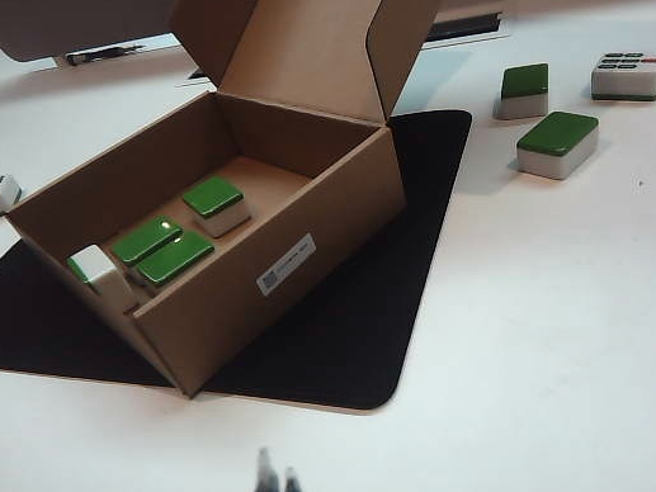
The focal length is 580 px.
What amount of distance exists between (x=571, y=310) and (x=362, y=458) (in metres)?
0.127

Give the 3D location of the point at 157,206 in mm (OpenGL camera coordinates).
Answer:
(-139, 33, -475)

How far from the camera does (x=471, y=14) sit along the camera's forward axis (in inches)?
25.16

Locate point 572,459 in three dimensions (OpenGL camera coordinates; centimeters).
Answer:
(9.7, -8.5, -22.7)

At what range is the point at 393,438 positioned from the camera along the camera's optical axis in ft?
0.840

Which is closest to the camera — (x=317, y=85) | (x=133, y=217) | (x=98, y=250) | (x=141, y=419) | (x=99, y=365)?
(x=141, y=419)

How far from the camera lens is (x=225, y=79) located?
48.2cm

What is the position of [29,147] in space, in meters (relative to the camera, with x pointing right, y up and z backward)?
(-0.352, 0.116, -0.692)

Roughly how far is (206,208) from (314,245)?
11.1cm

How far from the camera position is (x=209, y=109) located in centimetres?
48.3

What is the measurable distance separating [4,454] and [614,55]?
0.477 meters

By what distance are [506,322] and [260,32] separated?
1.028 feet

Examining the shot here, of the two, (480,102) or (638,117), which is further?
(480,102)

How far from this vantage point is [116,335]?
364 mm

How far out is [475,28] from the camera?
0.602 m

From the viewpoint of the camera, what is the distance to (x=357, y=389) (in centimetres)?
28.0

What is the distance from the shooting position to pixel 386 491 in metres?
0.238

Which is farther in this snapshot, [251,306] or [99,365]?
[99,365]

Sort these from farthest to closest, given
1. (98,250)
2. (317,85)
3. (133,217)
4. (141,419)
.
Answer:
(133,217) > (317,85) > (98,250) > (141,419)

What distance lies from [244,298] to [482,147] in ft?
0.717

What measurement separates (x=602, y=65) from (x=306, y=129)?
8.64 inches

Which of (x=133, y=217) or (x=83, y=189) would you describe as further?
(x=133, y=217)

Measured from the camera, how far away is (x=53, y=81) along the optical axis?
0.894m
